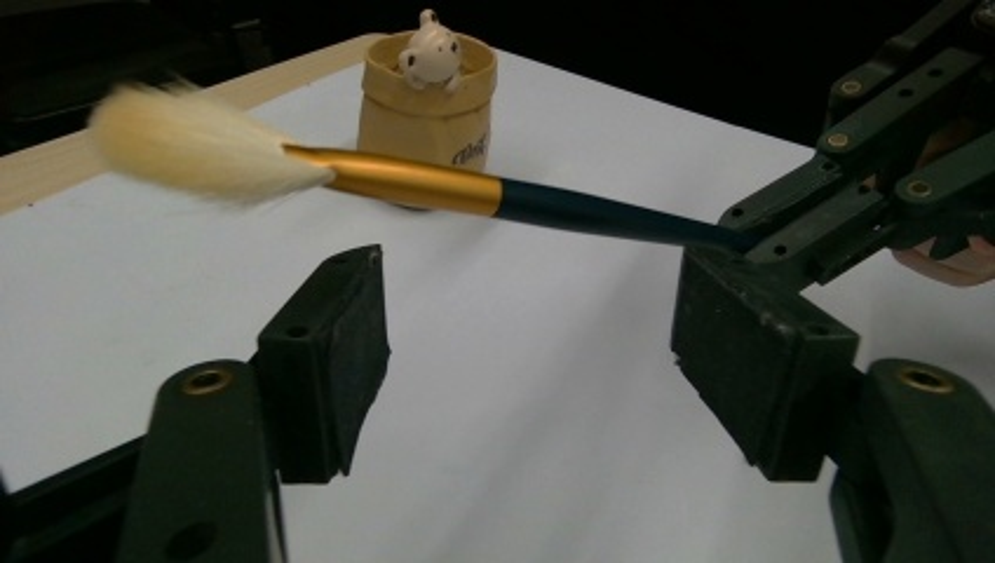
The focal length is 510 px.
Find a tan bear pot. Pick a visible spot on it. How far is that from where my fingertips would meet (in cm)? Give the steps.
Where the fingertips would meet: at (542, 290), depth ≈ 11.2 cm
Tan bear pot: at (425, 123), depth ≈ 26.6 cm
Forward = object depth - fingertip depth = 26.6 - 11.2 = 15.4 cm
Right of the fingertips ≈ -4.7 cm
Down from the fingertips ≈ -8.5 cm
Distance = √(forward² + right² + down²) = √(15.4² + (-4.7)² + (-8.5)²) = 18.2 cm
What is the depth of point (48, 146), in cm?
34.8
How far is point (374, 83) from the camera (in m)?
0.263
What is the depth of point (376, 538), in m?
0.173
